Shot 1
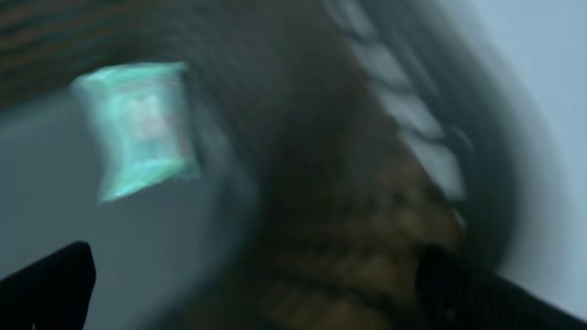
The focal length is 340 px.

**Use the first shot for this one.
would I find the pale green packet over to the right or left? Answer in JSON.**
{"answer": "left"}

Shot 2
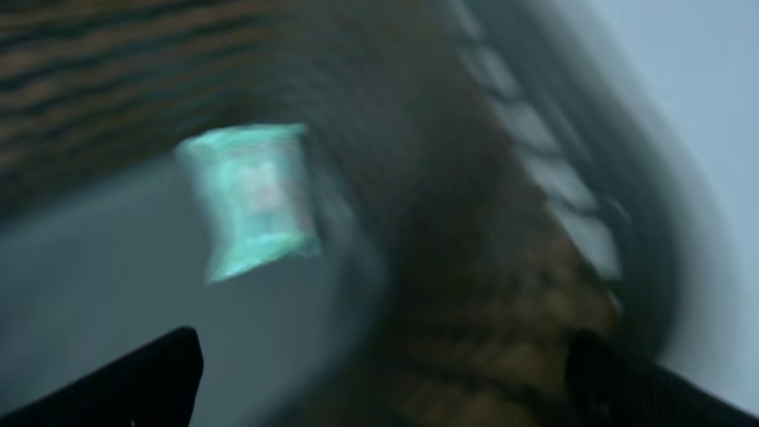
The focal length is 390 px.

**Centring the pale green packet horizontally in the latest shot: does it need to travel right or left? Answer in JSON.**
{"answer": "right"}

